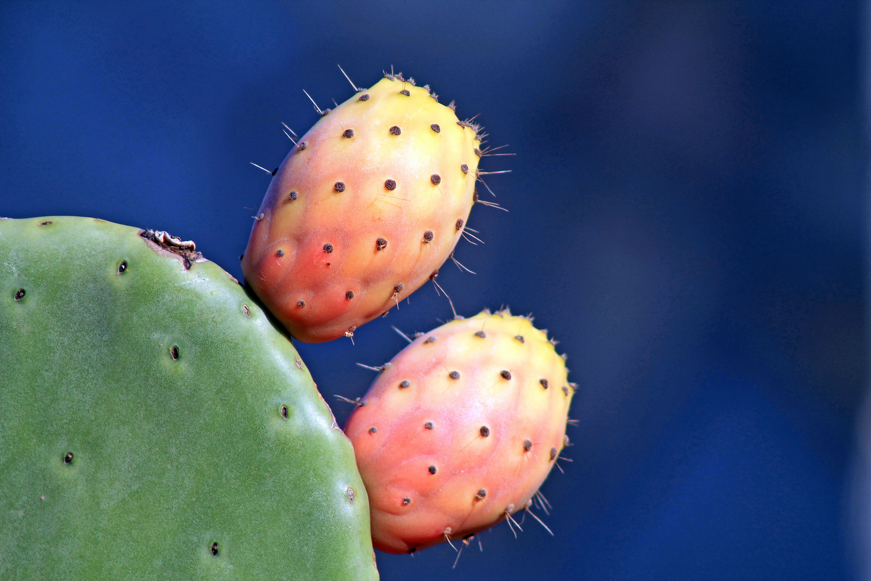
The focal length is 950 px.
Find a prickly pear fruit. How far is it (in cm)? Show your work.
Pixel: (362, 211)
Endpoints: (279, 318), (443, 106)
Size in the image = √((443 − 279)² + (318 − 106)²) = 268 px
True size ≈ 7.0 cm
Distance = focal length × true size / size in the image = 950 × 7.0 / 268 = 24.8 cm
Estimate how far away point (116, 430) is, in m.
0.231
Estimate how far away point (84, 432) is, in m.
0.230
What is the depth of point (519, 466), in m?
0.263
